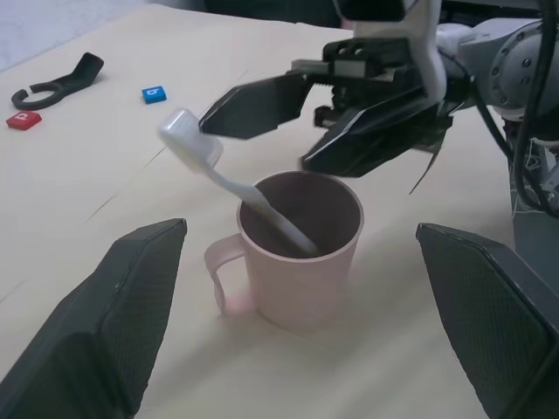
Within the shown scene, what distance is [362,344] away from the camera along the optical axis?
0.811 ft

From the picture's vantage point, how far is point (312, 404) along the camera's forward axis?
222 millimetres

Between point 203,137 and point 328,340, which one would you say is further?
point 328,340

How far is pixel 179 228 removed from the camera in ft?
0.316

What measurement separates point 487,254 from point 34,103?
61.6 cm

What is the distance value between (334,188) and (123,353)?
0.175 m

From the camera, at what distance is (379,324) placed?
10.10 inches

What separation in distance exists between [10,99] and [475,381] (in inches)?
26.73

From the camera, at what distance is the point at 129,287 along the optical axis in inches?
2.58

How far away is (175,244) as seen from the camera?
0.300 feet

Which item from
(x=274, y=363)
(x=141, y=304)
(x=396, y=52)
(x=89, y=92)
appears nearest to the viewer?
(x=141, y=304)

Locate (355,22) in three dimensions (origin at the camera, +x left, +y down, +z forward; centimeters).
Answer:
(-4.0, -9.9, 17.8)

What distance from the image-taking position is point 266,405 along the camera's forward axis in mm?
223

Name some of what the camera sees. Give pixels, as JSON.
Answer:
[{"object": "mug", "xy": [302, 257]}, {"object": "toothbrush", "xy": [230, 180]}]

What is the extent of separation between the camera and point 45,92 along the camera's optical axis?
21.39 inches

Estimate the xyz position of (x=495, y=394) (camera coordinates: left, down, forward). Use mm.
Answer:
(-43, 37, 68)

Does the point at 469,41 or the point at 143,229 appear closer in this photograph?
the point at 143,229

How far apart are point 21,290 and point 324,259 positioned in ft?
0.891
